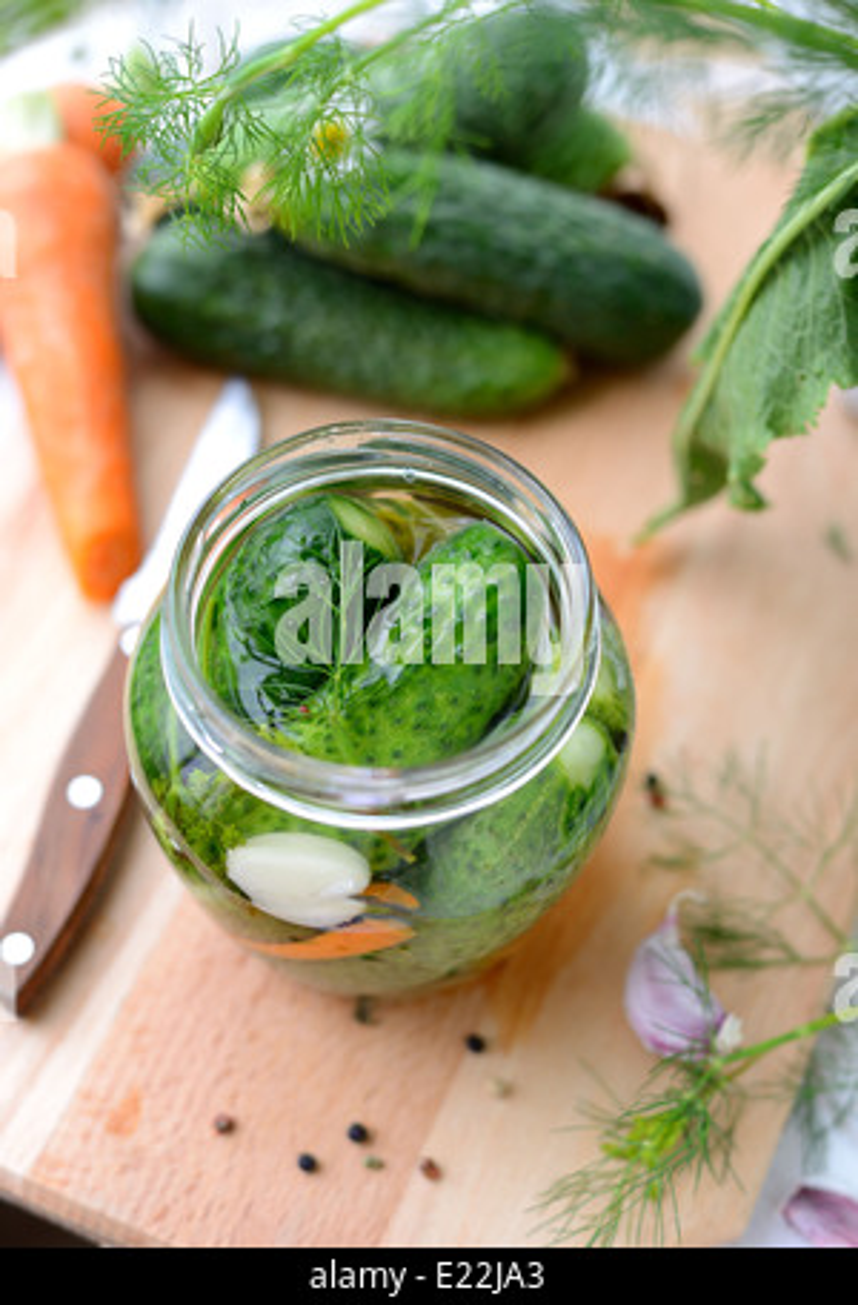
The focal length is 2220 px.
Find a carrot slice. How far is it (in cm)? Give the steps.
Pixel: (338, 942)
Edges: (247, 945), (413, 931)
Apparent size = sqrt((413 - 247)**2 + (945 - 931)**2) = 167 px
Real size ~ 3.4 cm
Distance from the camera = focal length * real size / apparent size = 2220 * 3.4 / 167 = 45.2 cm
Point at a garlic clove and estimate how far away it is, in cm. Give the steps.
Pixel: (301, 877)
Edges: (227, 859), (361, 891)
Apparent size = sqrt((361 - 227)**2 + (891 - 859)**2) = 138 px
Real size ~ 2.7 cm
Distance from the camera = focal length * real size / apparent size = 2220 * 2.7 / 138 = 43.4 cm
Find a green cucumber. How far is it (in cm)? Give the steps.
Pixel: (333, 327)
Edges: (132, 276), (561, 384)
Apparent size = sqrt((561 - 132)**2 + (384 - 276)**2) = 442 px
Real size ~ 12.0 cm
Distance from the camera = focal length * real size / apparent size = 2220 * 12.0 / 442 = 60.3 cm
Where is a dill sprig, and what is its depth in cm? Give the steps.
Pixel: (662, 1149)
Edges: (553, 1240), (833, 1014)
Apparent size = sqrt((833 - 553)**2 + (1240 - 1014)**2) = 360 px
Real size ~ 8.1 cm
Distance from the camera = focal length * real size / apparent size = 2220 * 8.1 / 360 = 50.0 cm
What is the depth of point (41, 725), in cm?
54.8
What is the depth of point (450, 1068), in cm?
51.6
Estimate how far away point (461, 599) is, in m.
0.44
